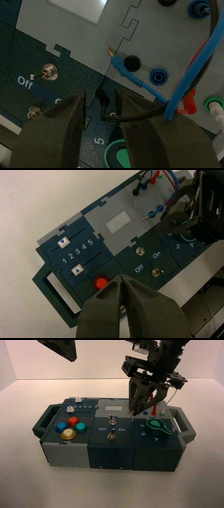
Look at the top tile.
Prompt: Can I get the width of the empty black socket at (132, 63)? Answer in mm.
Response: 14 mm

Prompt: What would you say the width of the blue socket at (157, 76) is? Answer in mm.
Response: 14 mm

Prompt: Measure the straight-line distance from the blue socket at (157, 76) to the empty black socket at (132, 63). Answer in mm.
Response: 23 mm

